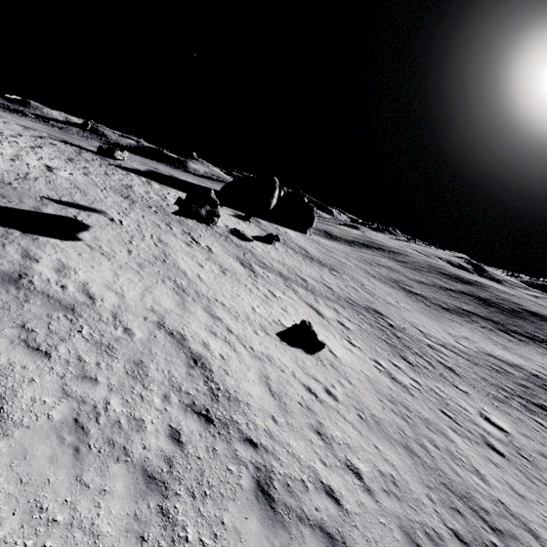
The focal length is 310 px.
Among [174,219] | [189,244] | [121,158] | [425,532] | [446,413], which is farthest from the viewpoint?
[121,158]

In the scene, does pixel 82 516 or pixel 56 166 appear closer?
pixel 82 516

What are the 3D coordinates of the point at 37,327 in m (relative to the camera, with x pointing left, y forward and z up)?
(6.02, 8.27, -1.39)

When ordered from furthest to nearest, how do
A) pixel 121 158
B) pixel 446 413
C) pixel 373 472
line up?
pixel 121 158, pixel 446 413, pixel 373 472

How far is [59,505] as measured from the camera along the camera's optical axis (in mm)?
5139

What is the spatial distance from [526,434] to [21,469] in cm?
2256

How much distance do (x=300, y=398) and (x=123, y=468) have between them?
6.32m

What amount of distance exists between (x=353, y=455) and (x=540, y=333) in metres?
52.7

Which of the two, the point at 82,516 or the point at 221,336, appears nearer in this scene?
the point at 82,516

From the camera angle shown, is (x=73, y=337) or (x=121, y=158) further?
(x=121, y=158)

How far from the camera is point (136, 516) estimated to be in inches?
217

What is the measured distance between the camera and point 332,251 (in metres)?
55.4

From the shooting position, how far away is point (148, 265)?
15.0m

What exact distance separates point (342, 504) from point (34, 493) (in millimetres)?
6498

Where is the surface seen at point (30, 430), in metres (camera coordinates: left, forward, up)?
(4.44, 5.94, -2.88)

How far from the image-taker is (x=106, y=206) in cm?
1986

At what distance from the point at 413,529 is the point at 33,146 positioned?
31685 mm

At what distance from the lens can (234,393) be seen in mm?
9670

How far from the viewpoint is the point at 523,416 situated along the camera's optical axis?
19110 millimetres

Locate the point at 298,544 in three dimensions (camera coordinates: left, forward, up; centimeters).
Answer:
(-52, 636, -552)

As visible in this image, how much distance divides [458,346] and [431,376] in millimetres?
12628

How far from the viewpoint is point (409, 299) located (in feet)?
139

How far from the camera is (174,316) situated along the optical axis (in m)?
11.9
